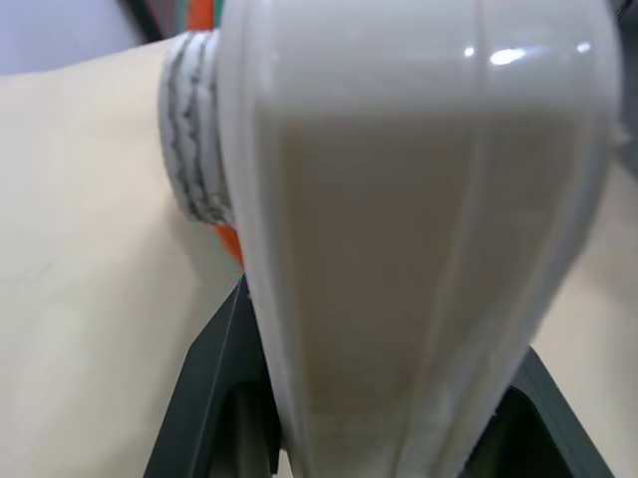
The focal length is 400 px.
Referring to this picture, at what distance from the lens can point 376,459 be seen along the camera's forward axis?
0.06 meters

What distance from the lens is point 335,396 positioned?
6.0cm

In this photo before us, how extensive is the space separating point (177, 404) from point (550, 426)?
2.15 inches

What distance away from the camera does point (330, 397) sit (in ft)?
0.20

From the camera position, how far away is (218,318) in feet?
0.23

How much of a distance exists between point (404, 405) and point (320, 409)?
13 millimetres

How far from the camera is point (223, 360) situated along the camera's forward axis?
0.06 metres

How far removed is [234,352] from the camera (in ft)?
0.20

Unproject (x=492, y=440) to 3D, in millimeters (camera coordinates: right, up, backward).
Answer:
(28, -32, -62)

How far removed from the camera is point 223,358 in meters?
0.06

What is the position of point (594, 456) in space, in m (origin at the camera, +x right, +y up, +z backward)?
(0.039, -0.030, -0.055)

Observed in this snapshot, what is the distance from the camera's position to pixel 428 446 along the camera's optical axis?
0.06m

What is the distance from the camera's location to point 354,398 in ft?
0.20

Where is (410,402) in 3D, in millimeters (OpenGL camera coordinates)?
(14, -25, -60)
